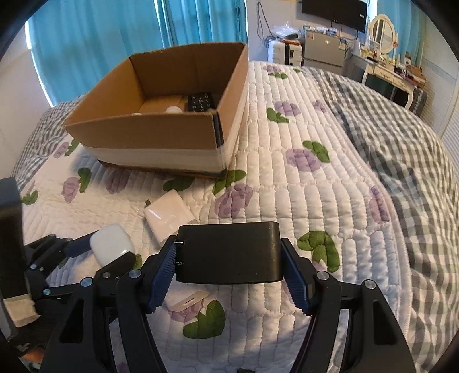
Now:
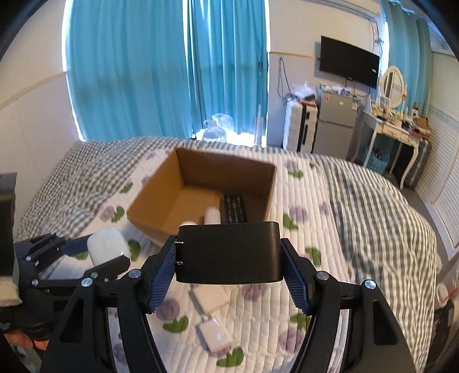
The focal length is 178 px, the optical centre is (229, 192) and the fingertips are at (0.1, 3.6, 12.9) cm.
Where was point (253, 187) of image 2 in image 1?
[222, 78]
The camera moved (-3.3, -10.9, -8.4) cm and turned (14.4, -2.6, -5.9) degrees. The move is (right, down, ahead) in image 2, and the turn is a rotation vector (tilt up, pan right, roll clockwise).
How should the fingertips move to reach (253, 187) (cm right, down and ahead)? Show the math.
Same point in image 1: (222, 78)
Lens distortion: too large to triangulate
Depth ≈ 38.7 cm
Right of the camera = (x - centre x) * depth / focal length = (253 - 229) * 38.7 / 178 = 5.2 cm
Down from the camera = (y - centre y) * depth / focal length = (187 - 192) * 38.7 / 178 = -1.1 cm
From the fingertips = (right, down, depth) - fingertips = (5.2, -1.1, 38.7) - (0.1, 3.6, 12.9) = (5.1, -4.7, 25.8) cm
If I closed now, would that point be between the fingertips? no
